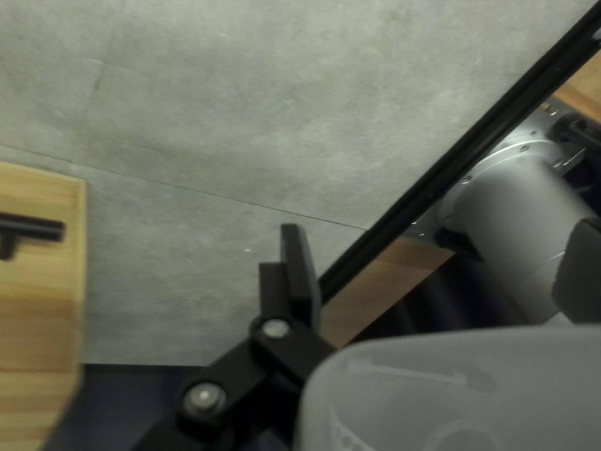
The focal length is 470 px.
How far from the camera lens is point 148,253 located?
0.433 metres

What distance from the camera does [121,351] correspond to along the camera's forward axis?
0.572 meters

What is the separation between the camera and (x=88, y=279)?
0.439 m

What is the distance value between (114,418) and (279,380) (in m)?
0.561

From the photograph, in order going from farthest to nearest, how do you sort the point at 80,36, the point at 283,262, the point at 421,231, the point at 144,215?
the point at 421,231
the point at 144,215
the point at 80,36
the point at 283,262

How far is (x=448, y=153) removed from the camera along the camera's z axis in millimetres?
434

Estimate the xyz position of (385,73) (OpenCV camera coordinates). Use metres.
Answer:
(0.061, -0.110, 0.344)

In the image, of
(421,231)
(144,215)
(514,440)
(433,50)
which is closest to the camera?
(514,440)

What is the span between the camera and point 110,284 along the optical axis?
1.495ft

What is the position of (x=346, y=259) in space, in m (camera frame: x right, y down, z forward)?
(0.051, 0.038, 0.524)

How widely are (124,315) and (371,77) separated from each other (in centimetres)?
36.2

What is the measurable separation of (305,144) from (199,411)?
1.004ft

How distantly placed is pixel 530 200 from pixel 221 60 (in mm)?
285

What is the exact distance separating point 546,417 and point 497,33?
1.105 ft

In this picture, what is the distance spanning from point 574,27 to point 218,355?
1.771 feet

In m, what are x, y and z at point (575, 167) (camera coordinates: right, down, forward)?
(0.276, -0.059, 0.492)

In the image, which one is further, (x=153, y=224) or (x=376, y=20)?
(x=153, y=224)

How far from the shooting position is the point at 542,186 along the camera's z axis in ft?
1.375

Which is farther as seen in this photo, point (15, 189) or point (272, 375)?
point (15, 189)

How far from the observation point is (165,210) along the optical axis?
0.394 meters

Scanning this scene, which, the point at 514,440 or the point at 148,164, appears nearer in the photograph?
the point at 514,440

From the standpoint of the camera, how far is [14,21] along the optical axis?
247 mm

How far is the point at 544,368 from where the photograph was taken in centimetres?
7.8
